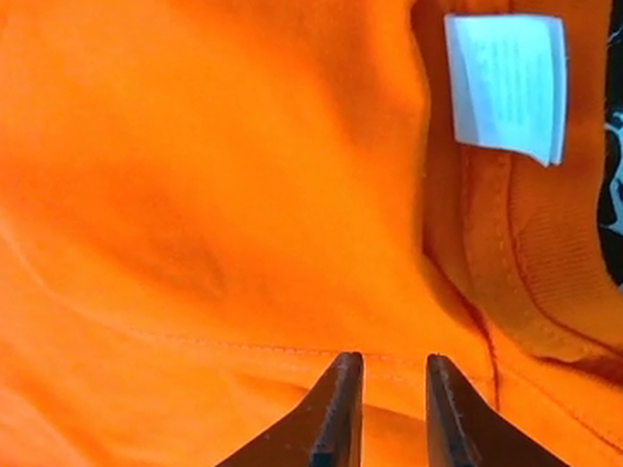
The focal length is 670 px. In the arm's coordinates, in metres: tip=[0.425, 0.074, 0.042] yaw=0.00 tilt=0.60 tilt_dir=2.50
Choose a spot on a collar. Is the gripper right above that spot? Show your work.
Collar: at (531, 254)
Going straight down, the gripper lands at: (427, 328)
Error right in the image ≈ 0.023 m
Error up in the image ≈ 0.024 m
Image right, in the arm's axes = (cos(yaw), sin(yaw)) = (cos(0.00), sin(0.00)) = (1.000, 0.000)
Image up, in the arm's axes = (-sin(yaw), cos(yaw)) = (0.000, 1.000)
Move = error right * image right + error up * image up = 0.023 * (1.000, 0.000) + 0.024 * (0.000, 1.000) = (0.023, 0.024) m
Target = tip + move = (0.425, 0.074) + (0.023, 0.024) = (0.448, 0.098) m
Length of the move = sqrt(0.023^2 + 0.024^2) = 0.033 m
Lined up (within 0.02 m)? 0.033 >= 0.02, so no
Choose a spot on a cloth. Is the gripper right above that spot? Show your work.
Cloth: at (153, 119)
Going straight down, the gripper lands at: (427, 328)
Error right in the image ≈ -0.077 m
Error up in the image ≈ 0.042 m
Image right, in the arm's axes = (cos(yaw), sin(yaw)) = (cos(0.00), sin(0.00)) = (1.000, 0.000)
Image up, in the arm's axes = (-sin(yaw), cos(yaw)) = (0.000, 1.000)
Move = error right * image right + error up * image up = -0.077 * (1.000, 0.000) + 0.042 * (0.000, 1.000) = (-0.077, 0.042) m
Target = tip + move = (0.425, 0.074) + (-0.077, 0.042) = (0.348, 0.116) m
Length of the move = sqrt((-0.077)^2 + 0.042^2) = 0.088 m
Lined up (within 0.02 m)? 0.088 >= 0.02, so no
